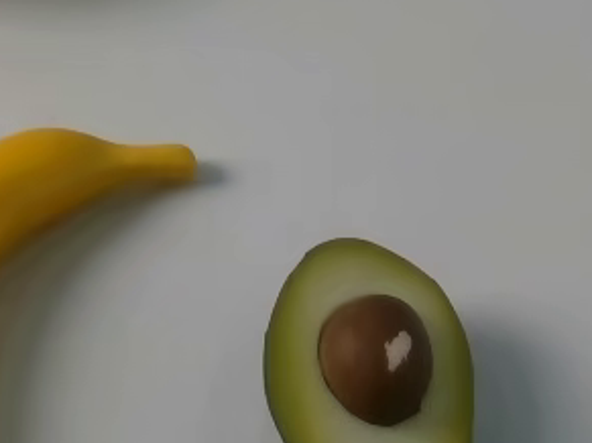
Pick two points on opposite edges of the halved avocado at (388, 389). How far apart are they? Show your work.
Real size ≈ 6.2 cm
Edges: (265, 389), (472, 389)
Size in pixels = 472 - 265 = 207 px
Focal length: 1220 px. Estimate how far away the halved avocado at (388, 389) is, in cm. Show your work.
Distance = focal length · real size / size in pixels = 1220 · 6.2 / 207 = 36.5 cm
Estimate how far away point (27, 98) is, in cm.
47.8
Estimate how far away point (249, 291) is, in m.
0.420
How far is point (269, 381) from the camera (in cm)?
36.4
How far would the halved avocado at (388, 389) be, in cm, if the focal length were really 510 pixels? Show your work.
Distance = focal length · real size / size in pixels = 510 · 6.2 / 207 = 15.3 cm
